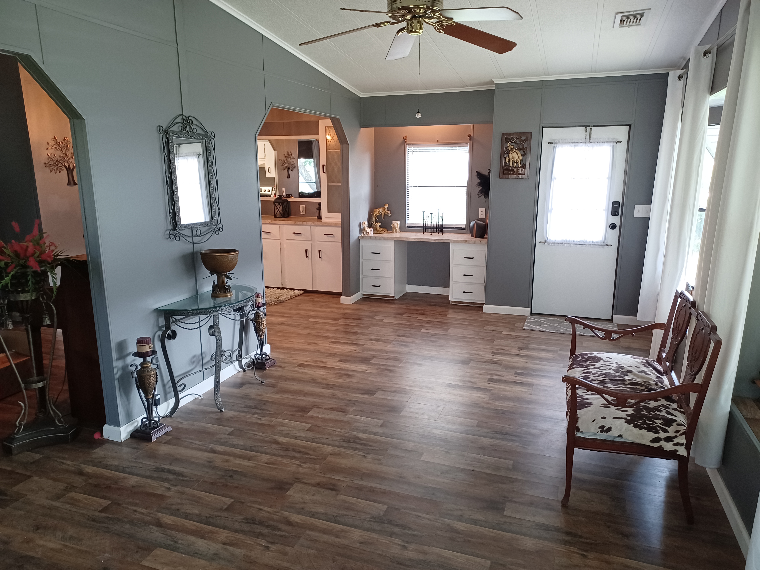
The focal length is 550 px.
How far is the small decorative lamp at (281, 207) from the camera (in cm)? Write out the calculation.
Opposite edges: (281, 195), (281, 217)
Real size ~ 29.8 cm
Size in the image = 217 - 195 = 22 px
Depth = focal length * real size / size in the image = 550 * 29.8 / 22 = 745.0 cm
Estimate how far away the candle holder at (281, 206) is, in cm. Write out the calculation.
Opposite edges: (281, 195), (281, 217)
Real size ~ 29.6 cm
Size in the image = 217 - 195 = 22 px
Depth = focal length * real size / size in the image = 550 * 29.6 / 22 = 740.0 cm
